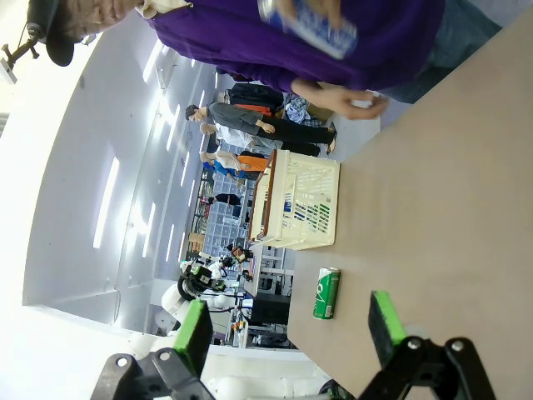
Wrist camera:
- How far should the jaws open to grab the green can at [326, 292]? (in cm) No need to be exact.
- About 5 cm across.
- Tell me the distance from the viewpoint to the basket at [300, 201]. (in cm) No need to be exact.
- 83 cm, roughly.
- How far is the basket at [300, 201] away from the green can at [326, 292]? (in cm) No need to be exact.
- Close to 26 cm.
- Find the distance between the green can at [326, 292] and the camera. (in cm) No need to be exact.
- About 74 cm from the camera.
